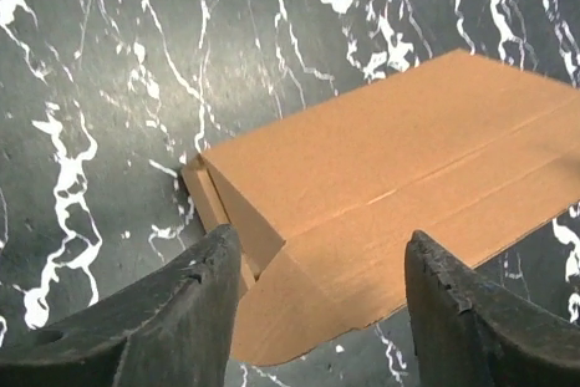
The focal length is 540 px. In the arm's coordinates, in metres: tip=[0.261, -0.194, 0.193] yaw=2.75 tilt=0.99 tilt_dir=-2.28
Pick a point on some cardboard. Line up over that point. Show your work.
Cardboard: pixel (446, 151)
Spot straight below the gripper: (201, 210)
Error right in the image ~ 0.087 m
Error up in the image ~ 0.028 m
Image right, in the arm's axes = (cos(yaw), sin(yaw)) = (cos(2.75), sin(2.75)) = (-0.924, 0.382)
Image up, in the arm's axes = (-sin(yaw), cos(yaw)) = (-0.382, -0.924)
Move = error right * image right + error up * image up = 0.087 * (-0.924, 0.382) + 0.028 * (-0.382, -0.924) = (-0.091, 0.007) m
New position = tip + move = (0.261, -0.194) + (-0.091, 0.007) = (0.170, -0.187) m
Distance to move = sqrt((-0.091)**2 + 0.007**2) = 0.091 m
Already lined up (within 0.02 m)? 0.091 >= 0.02, so no
